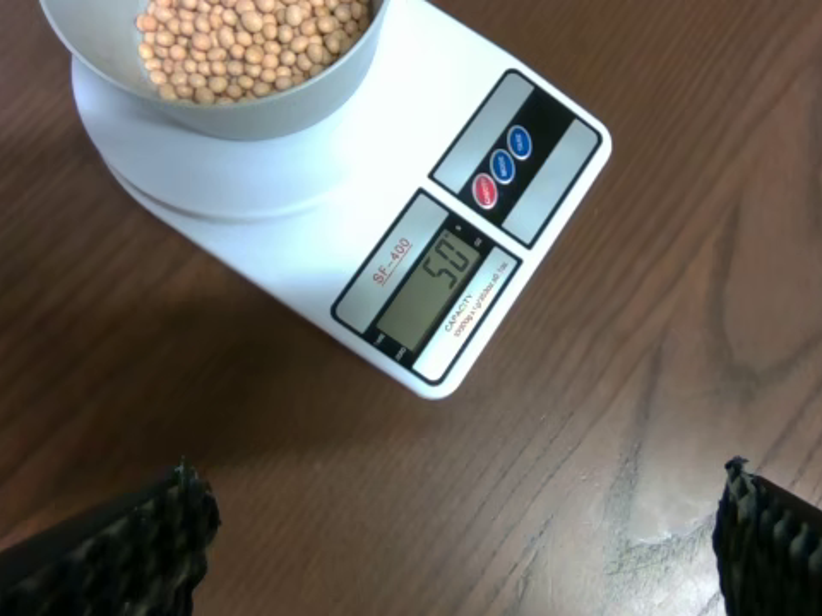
Can you tell whether the display is broader than 40 mm?
A) No
B) Yes
A)
Need the display's length.
A) 51 mm
B) 28 mm
A)
I want to know how far the display is from the camera.
A) 134 mm
B) 237 mm
B)
What's the as-the-crow-flies distance from the display at [440, 274] to the scale at [387, 214]?
A) 34 mm
B) 18 mm
C) 126 mm
D) 65 mm
A)
